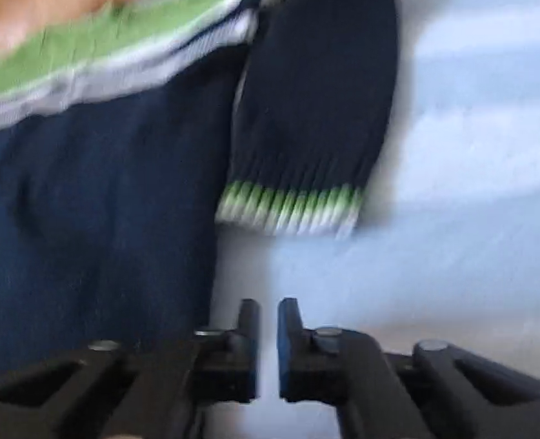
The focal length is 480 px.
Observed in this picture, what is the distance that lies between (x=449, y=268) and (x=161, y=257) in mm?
118

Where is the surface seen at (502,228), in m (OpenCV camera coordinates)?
(0.090, 0.004, 0.167)

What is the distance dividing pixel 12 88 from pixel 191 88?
279mm

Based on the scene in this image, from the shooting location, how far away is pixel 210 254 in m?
0.20

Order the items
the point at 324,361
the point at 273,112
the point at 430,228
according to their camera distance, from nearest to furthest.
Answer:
the point at 324,361 < the point at 430,228 < the point at 273,112

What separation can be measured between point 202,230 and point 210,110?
0.303 ft

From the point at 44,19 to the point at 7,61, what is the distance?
179 millimetres

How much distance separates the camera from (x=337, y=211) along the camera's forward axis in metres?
0.20

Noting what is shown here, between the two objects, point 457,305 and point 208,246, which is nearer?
point 457,305

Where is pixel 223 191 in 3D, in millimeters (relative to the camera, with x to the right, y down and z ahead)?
(-22, -13, 226)

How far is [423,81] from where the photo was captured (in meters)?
0.24

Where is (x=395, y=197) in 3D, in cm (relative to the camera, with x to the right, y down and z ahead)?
(5.3, -0.9, 19.4)

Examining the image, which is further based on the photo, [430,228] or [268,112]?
[268,112]

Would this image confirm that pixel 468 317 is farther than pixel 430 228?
No

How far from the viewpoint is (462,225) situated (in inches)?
6.85

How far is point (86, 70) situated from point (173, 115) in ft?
0.53

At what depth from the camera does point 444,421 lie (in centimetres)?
7.0

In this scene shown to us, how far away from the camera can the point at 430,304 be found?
15.6cm

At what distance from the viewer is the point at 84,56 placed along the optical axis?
42.0cm

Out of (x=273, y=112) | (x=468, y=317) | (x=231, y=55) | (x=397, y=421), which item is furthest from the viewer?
(x=231, y=55)

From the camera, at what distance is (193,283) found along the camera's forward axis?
0.620ft

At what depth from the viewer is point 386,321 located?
0.516ft

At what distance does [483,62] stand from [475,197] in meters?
0.11
